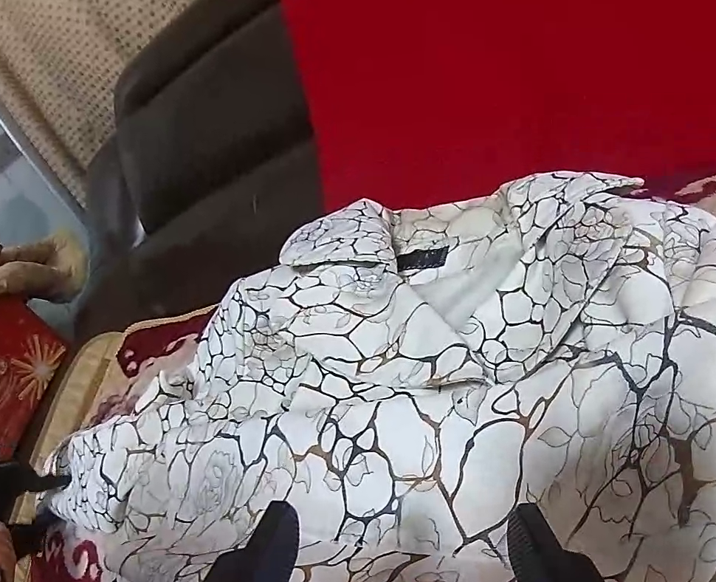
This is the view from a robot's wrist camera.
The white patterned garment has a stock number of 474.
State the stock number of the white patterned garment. The white patterned garment's stock number is 474.
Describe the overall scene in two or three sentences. A white collared garment with a dark and brown vein-like pattern and faint floral outlines lies spread out on a patterned surface. Behind it are a dark brown padded seat or chair and a large plain red area, with a dotted beige fabric at the upper left. Part of a person's hand shows at the left edge, and black gripper tips reach in from the bottom.
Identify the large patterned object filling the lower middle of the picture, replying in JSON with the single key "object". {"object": "collared shirt"}
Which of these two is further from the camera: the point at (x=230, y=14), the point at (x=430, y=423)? The point at (x=230, y=14).
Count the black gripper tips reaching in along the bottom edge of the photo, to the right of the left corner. Two gripper tips
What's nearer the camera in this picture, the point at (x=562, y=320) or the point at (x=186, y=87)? The point at (x=562, y=320).
